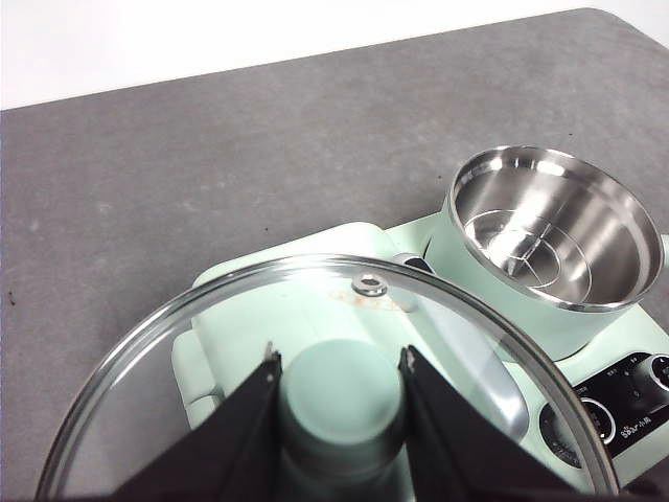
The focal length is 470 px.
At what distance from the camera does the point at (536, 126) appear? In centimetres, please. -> Around 66.4 centimetres.
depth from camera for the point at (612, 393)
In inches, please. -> Around 14.1 inches.
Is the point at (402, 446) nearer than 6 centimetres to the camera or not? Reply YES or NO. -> NO.
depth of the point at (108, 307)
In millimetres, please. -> Around 418 millimetres.
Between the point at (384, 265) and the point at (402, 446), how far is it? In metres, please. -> Around 0.097 metres.
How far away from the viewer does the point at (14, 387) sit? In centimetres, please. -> Around 36.8 centimetres.
